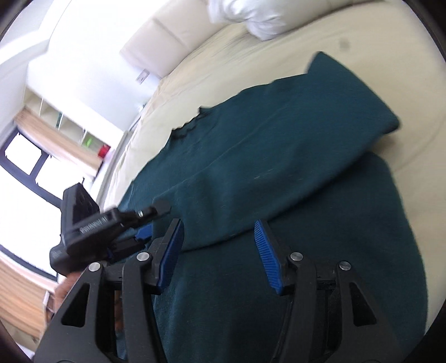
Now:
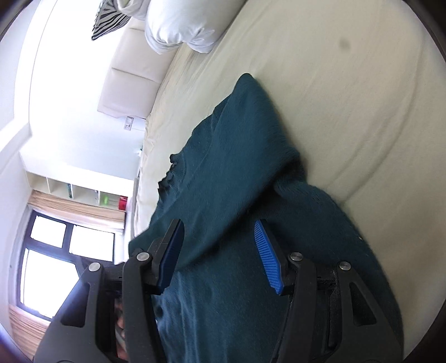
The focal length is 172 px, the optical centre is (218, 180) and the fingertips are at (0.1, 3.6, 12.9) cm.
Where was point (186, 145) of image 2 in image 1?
[225, 102]
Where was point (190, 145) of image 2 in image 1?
[233, 102]
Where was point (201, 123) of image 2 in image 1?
[253, 87]
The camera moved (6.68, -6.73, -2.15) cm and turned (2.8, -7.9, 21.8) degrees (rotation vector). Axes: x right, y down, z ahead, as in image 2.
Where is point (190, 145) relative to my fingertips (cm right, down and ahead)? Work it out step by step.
Same point in image 1: (233, 102)
Lens distortion: small
Without the rotation = (233, 102) rotated by (-2.8, 7.9, -21.8) degrees = (228, 107)
Disparity in x = 228 - 190 = 38 px
Pixels from centre = 228 - 218 = 10 px
Depth = (focal length * move right - pixels from centre * move ahead) / disparity = (172 * 6.68 - 10 * (-2.15)) / 38 = (1148.96 - (-21.5)) / 38 = 1170.46 / 38 = 30.8 cm
Right of the camera ~ -5.1 cm
Down from the camera ~ -6.5 cm
From the fingertips = (right, down, depth) - fingertips = (-5.1, -6.5, 30.8) - (0.1, 3.6, 12.9) = (-5.2, -10.1, 17.9) cm
Between the fingers? no
